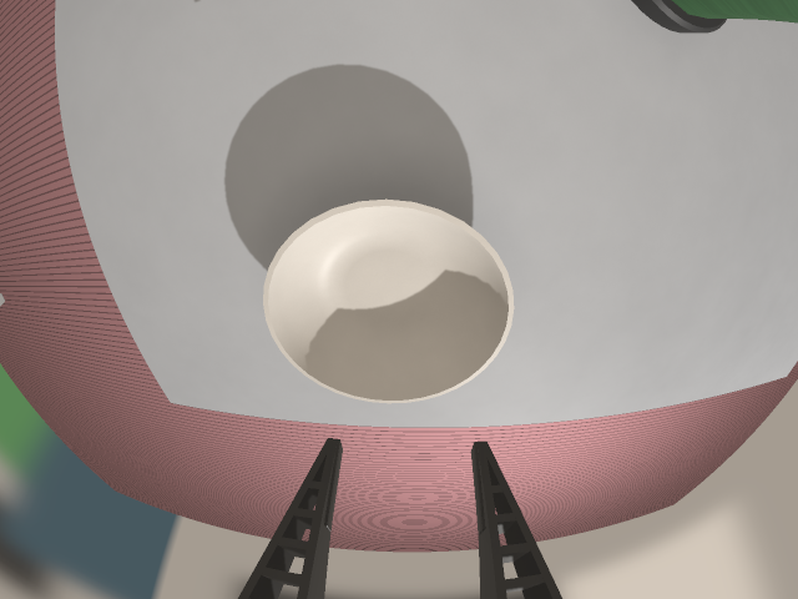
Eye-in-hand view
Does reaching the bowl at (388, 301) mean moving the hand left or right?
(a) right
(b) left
b
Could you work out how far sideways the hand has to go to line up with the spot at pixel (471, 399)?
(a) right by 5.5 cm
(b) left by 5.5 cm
a
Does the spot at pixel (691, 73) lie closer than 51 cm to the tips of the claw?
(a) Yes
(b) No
a
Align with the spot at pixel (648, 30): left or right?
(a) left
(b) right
b
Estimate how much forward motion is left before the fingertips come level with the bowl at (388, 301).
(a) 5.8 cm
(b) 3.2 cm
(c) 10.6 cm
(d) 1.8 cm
c
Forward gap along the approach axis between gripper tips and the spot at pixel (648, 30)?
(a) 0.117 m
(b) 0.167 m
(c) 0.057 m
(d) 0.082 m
a
